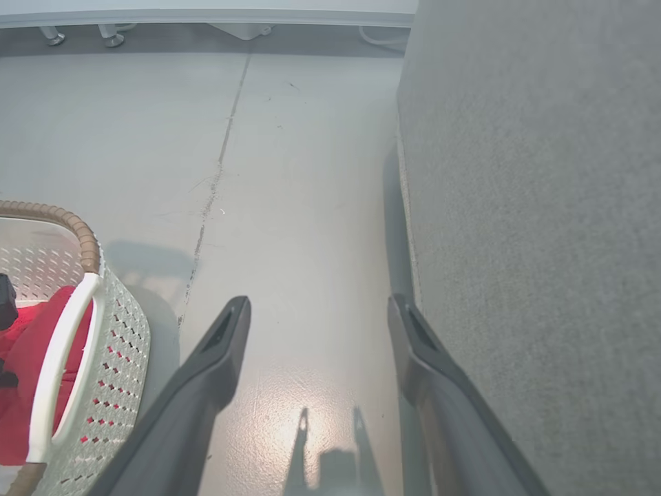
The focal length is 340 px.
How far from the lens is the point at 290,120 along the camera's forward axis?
1.837 ft

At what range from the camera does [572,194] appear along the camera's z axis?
0.120 meters

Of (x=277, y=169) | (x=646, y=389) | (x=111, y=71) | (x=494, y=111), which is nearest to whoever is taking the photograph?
(x=646, y=389)

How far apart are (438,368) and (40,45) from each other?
915 millimetres

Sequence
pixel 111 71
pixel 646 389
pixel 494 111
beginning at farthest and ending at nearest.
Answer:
pixel 111 71 > pixel 494 111 > pixel 646 389

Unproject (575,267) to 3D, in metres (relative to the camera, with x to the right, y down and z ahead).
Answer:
(0.081, 0.007, 0.114)

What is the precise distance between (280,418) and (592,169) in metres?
0.320

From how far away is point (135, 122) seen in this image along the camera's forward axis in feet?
1.759

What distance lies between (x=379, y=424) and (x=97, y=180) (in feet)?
1.614

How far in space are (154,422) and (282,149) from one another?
500mm

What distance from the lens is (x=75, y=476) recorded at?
0.669ft

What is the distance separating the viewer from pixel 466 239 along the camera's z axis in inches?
7.39

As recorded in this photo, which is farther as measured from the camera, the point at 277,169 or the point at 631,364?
the point at 277,169

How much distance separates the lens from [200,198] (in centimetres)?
46.5

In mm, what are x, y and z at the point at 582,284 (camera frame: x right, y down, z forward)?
(81, 12, 111)

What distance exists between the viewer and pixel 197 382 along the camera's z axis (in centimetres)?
7.2

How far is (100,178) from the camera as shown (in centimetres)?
47.5

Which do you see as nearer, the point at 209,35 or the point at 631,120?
the point at 631,120

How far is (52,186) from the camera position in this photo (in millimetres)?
462

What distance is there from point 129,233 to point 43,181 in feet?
0.571

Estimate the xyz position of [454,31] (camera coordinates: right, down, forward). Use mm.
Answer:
(79, -139, 230)

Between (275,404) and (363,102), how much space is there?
0.496 metres
